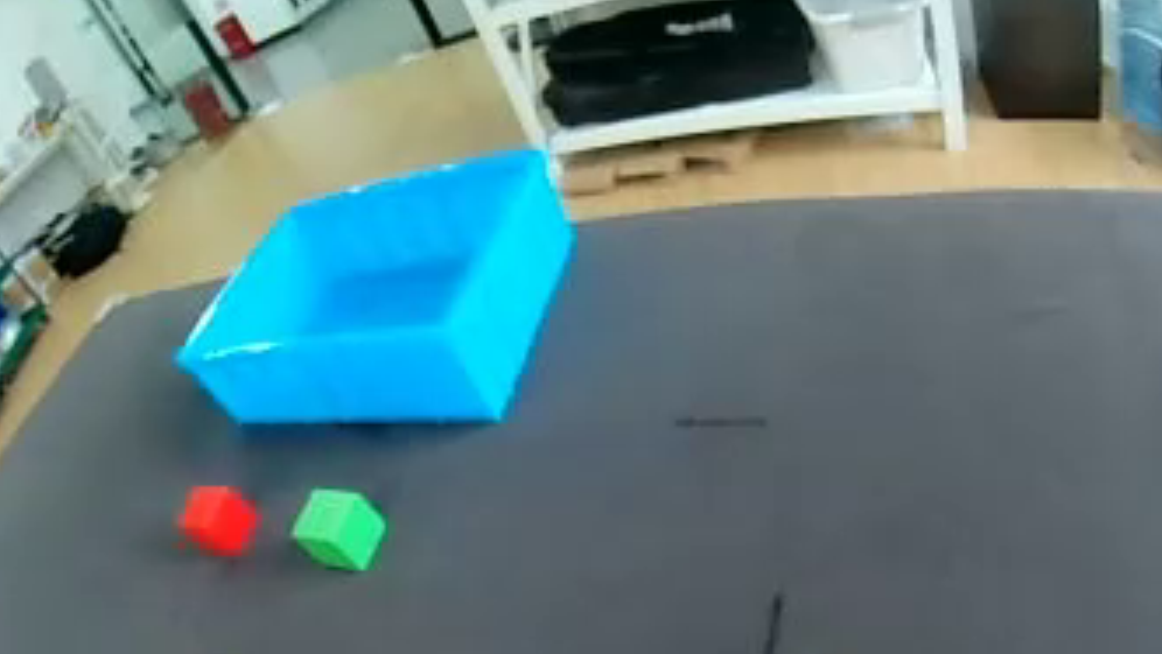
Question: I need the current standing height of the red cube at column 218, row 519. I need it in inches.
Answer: 1.0

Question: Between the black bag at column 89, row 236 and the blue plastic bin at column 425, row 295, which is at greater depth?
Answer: black bag

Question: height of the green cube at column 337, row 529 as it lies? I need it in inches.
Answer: 1.0

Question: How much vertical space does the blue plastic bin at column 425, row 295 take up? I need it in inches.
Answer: 2.8

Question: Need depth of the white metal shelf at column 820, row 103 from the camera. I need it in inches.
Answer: 62.0

